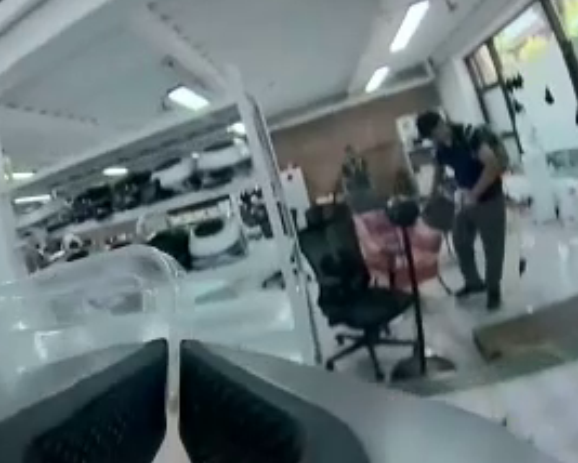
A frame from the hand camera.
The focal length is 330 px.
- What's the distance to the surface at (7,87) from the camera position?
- About 1.79 m.
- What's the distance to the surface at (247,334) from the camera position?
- About 1.84 m.
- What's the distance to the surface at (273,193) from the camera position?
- About 1.67 m.
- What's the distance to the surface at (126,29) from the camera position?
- About 2.22 m.
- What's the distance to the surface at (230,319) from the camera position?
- About 2.13 m.
